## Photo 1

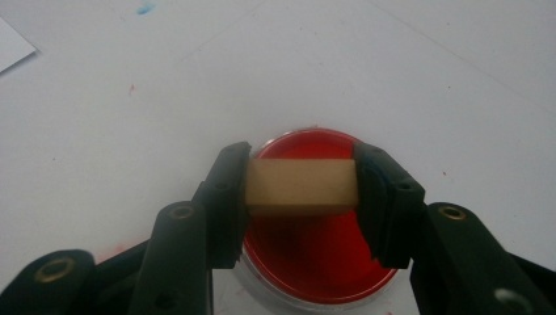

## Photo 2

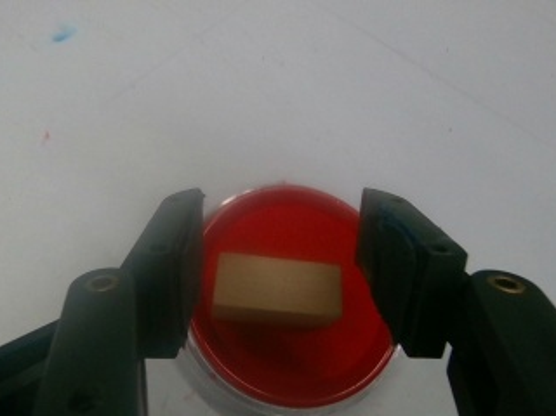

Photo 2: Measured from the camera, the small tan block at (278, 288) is 8.7 centimeters away.
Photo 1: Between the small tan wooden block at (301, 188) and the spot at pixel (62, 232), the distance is 10.7 centimeters.
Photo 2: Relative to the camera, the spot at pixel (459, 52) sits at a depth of 22.4 centimeters.
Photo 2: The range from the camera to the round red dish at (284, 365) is 11.6 centimeters.
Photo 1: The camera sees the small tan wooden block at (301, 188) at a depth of 8.7 centimeters.
